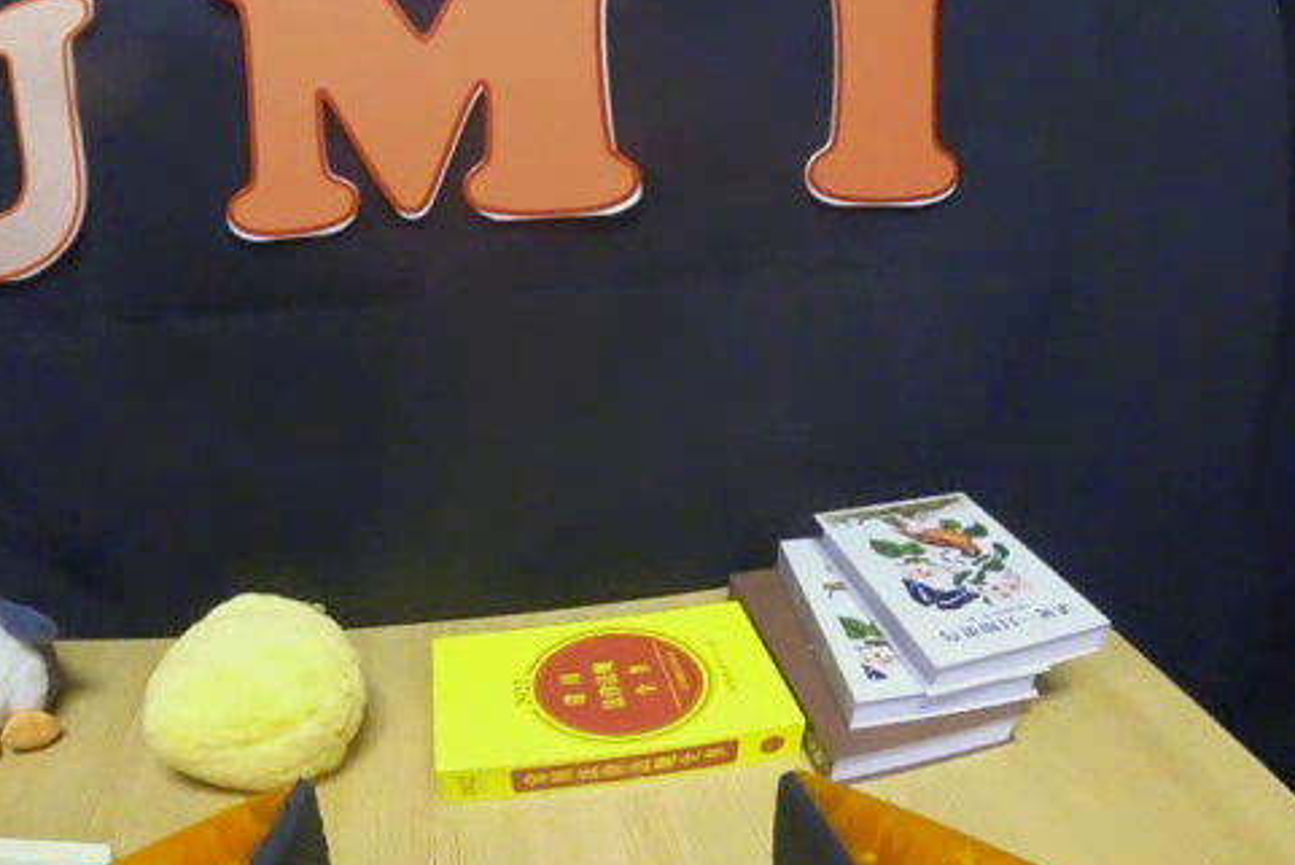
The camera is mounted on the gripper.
(1) Looking at this picture, how long is the yellow book?
Solution: 24.5 centimetres
